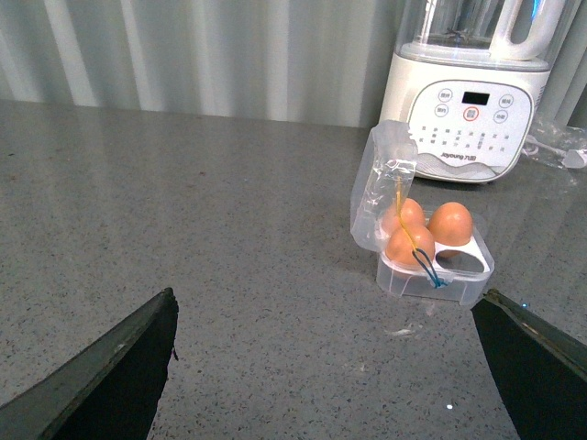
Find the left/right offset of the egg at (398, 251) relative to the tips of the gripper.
It's 3.3 inches to the right.
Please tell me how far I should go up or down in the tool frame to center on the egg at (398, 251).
Go 4.3 inches down.
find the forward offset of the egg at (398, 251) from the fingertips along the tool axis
7.4 inches along the approach axis.
